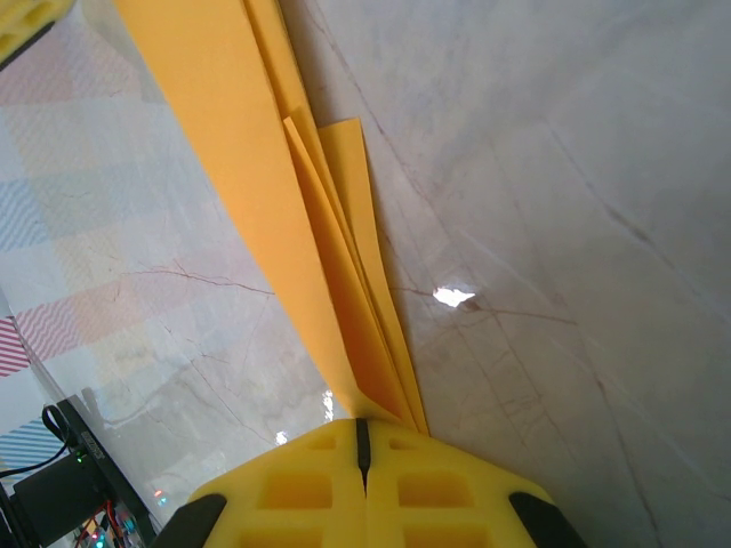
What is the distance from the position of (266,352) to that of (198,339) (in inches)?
1.65

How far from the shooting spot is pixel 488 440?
7.2 cm

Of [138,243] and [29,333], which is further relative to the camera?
[29,333]

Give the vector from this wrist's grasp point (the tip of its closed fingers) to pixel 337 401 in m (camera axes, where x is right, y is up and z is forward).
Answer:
(-0.007, 0.007, 0.007)

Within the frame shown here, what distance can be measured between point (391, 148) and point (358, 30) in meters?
0.02

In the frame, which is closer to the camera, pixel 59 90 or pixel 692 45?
pixel 692 45

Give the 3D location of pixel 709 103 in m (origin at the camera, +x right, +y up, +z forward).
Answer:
(0.031, 0.015, 0.039)

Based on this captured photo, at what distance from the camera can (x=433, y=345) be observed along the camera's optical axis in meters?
0.07

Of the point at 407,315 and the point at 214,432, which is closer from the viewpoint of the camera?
the point at 407,315

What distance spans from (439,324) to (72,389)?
1.557ft

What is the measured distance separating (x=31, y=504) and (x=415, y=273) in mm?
460

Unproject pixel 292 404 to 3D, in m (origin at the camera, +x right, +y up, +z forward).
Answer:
(-0.017, -0.033, 0.115)

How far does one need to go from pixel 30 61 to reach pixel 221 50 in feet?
0.45

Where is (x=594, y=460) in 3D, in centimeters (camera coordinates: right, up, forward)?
(3.1, -2.5, 6.0)

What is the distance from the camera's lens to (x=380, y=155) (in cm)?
6.7

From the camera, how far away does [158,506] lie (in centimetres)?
32.2

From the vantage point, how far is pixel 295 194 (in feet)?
0.26

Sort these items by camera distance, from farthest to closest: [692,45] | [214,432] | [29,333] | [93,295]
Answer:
[29,333], [93,295], [214,432], [692,45]

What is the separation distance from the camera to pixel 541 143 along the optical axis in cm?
5.0

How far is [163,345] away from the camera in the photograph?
0.17m

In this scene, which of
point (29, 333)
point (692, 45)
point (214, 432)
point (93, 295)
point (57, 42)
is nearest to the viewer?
point (692, 45)

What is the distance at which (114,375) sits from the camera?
0.26 m

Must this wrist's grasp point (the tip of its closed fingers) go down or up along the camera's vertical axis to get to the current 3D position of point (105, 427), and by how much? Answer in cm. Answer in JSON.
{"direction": "down", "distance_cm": 8.9}

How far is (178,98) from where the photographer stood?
9.7 centimetres

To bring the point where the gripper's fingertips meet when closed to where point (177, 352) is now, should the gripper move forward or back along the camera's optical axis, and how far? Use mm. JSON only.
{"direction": "forward", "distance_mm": 73}

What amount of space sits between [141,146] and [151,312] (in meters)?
0.07

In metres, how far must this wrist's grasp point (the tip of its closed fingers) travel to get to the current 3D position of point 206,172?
0.07
